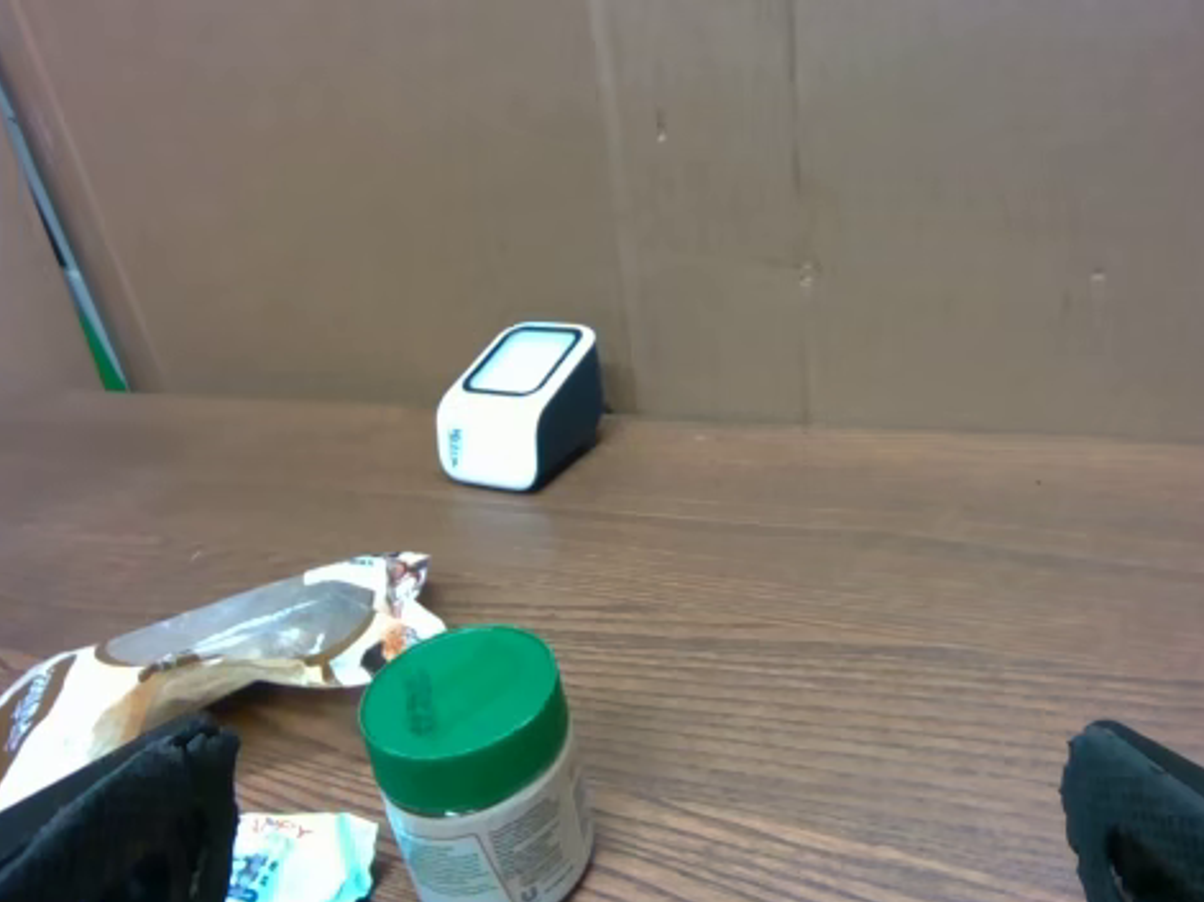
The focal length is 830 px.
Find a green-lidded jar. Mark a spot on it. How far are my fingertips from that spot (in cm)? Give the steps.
Where the fingertips would meet: at (668, 760), depth ≈ 9.5 cm
Green-lidded jar: at (463, 711), depth ≈ 26.4 cm
Ahead = object depth − fingertip depth = 26.4 − 9.5 = 16.9 cm
Right of the fingertips ≈ -6.5 cm
Down from the fingertips ≈ 4.6 cm
Distance = √(ahead² + right² + down²) = √(16.9² + (-6.5)² + 4.6²) = 18.7 cm
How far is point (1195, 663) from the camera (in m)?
0.365
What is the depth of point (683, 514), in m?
0.540
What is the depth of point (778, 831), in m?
0.308
